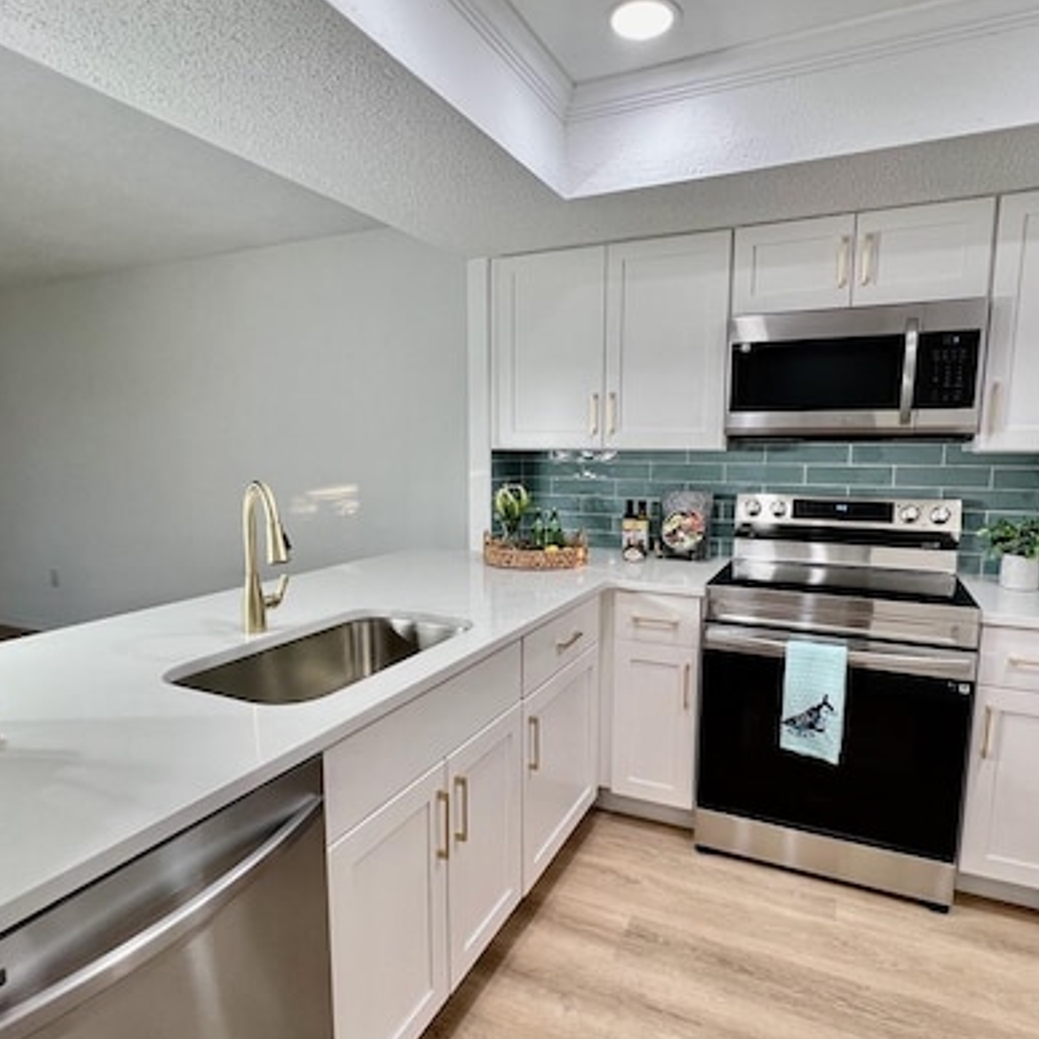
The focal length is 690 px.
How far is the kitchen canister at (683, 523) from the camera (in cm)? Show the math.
Edges: (686, 489), (686, 558)
Physical span ≈ 26.6 cm
Apparent span = 558 - 489 = 69 px
Distance = focal length · physical span / apparent span = 690 · 26.6 / 69 = 266.0 cm
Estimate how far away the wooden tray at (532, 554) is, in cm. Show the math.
Edges: (482, 553), (588, 552)
Physical span ≈ 38.4 cm
Apparent span = √((588 - 482)² + (553 - 552)²) = 106 px
Distance = focal length · physical span / apparent span = 690 · 38.4 / 106 = 250.0 cm
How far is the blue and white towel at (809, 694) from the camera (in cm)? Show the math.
Edges: (817, 641), (810, 759)
Physical span ≈ 35.3 cm
Apparent span = √((817 - 810)² + (759 - 641)²) = 118 px
Distance = focal length · physical span / apparent span = 690 · 35.3 / 118 = 206.4 cm
